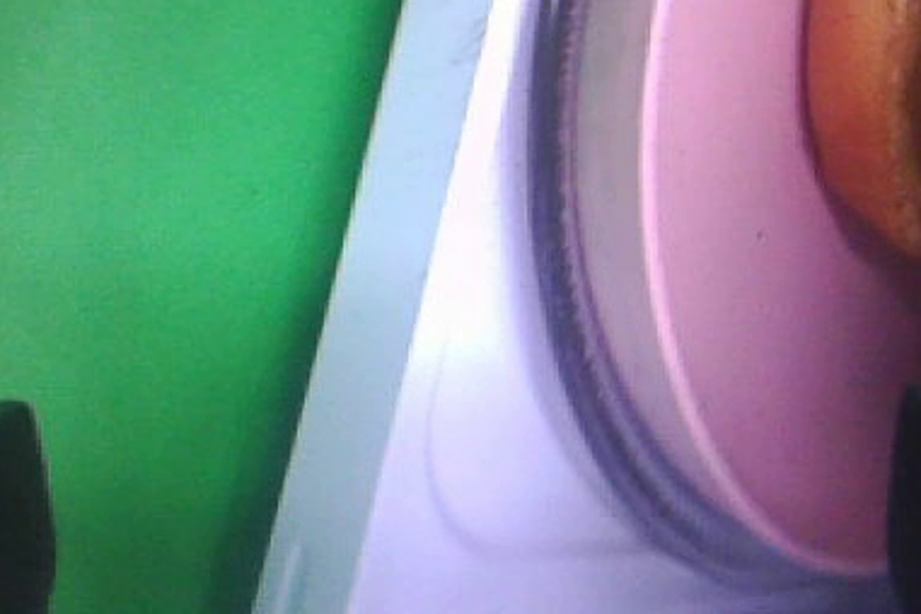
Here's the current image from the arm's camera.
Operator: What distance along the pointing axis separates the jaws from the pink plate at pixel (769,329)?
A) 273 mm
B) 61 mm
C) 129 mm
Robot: C
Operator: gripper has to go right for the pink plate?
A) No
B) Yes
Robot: B
